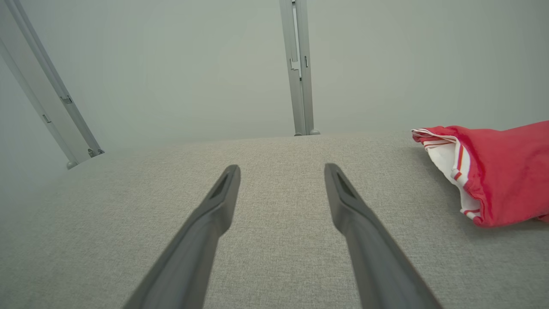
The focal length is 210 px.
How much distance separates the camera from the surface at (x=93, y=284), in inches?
~9.2 inches
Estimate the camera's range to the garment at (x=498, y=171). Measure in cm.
~21.3 centimeters
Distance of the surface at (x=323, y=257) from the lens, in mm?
~216 millimeters
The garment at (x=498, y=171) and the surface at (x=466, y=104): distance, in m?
~0.620 meters
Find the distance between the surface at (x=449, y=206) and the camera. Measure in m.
~0.245 meters
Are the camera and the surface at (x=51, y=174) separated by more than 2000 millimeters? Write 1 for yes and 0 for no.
0
